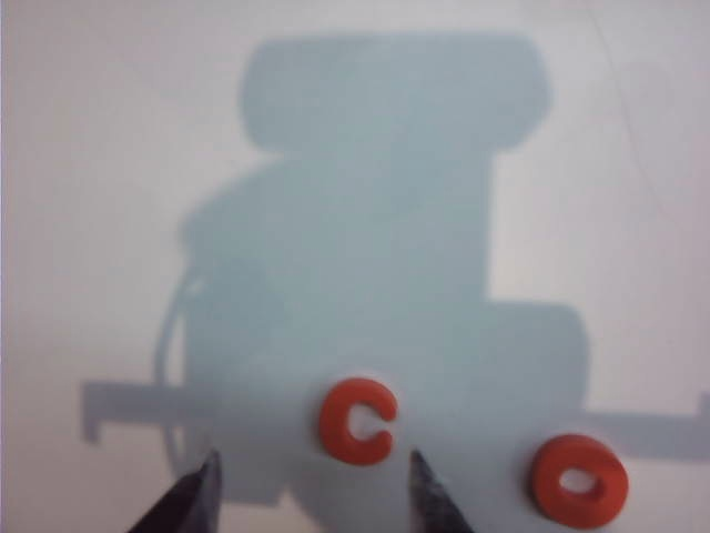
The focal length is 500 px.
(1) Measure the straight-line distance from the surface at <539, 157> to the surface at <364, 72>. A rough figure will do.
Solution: About 53 mm
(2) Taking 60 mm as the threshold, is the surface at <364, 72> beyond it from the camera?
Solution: Yes
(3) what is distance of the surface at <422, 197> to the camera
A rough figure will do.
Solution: About 141 mm
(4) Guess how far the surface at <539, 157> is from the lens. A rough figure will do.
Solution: About 137 mm
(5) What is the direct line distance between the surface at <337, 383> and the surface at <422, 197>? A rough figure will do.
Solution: About 59 mm
